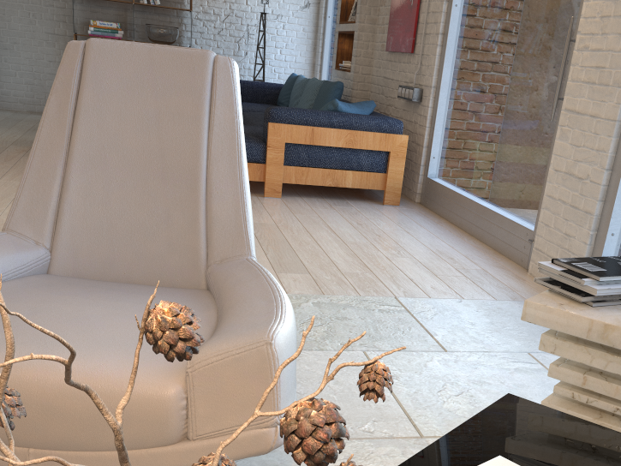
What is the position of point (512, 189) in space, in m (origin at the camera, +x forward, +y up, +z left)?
(4.75, 0.27, -1.27)

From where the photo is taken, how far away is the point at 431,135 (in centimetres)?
605

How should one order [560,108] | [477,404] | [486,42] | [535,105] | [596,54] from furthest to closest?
[486,42] → [535,105] → [560,108] → [596,54] → [477,404]

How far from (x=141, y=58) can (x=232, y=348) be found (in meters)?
1.03

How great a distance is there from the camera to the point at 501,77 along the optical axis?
5.04 meters

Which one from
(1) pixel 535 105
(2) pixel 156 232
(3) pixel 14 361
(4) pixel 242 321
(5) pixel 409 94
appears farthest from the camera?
(5) pixel 409 94

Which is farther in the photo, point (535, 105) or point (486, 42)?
point (486, 42)

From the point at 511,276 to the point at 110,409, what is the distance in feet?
10.3

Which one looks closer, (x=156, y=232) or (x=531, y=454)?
(x=531, y=454)

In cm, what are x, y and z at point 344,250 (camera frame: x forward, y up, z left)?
(439, -10, -20)

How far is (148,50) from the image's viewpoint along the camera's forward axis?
2.13 meters

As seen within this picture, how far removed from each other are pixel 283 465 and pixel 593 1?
2.99 m

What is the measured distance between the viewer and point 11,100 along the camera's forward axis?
31.9 feet

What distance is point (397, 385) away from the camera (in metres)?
2.53

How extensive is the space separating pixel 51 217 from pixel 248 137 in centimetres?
377

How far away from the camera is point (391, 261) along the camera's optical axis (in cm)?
423

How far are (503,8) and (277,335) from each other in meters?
4.24

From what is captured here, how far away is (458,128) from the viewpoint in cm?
568

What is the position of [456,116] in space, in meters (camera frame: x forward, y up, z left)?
(5.73, 0.84, -1.09)

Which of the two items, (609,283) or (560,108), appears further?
(560,108)

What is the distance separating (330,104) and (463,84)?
1.00 meters

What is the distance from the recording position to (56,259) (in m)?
2.05

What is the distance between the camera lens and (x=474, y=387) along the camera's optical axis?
257cm
